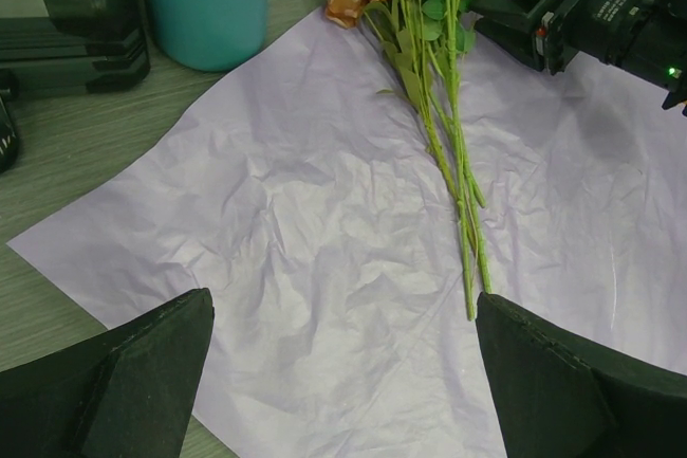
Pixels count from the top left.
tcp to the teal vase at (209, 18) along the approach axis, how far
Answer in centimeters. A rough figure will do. I'd say 26 cm.
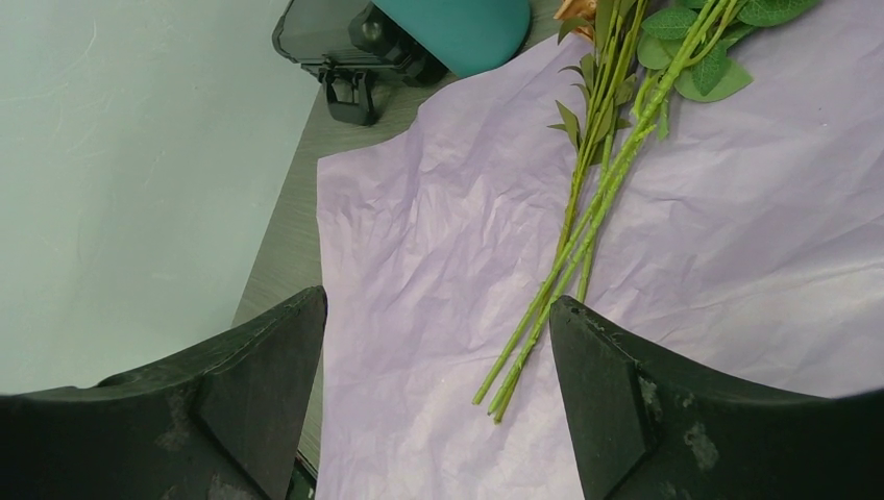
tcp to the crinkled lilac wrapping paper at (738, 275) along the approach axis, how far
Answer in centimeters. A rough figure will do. I'd say 6 cm.
